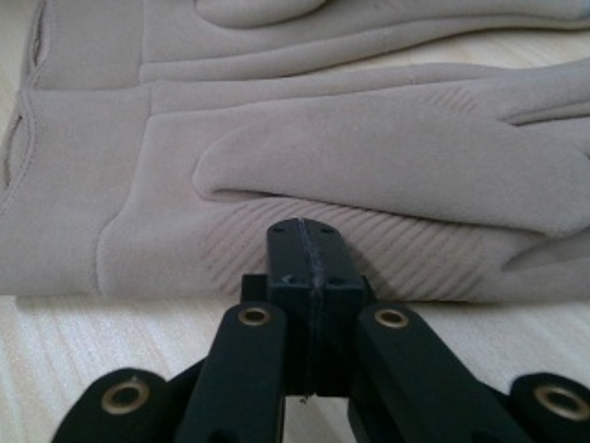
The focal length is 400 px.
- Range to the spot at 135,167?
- about 11.6 centimeters
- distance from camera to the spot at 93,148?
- about 12.4 centimeters
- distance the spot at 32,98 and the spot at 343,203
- about 14.3 centimeters
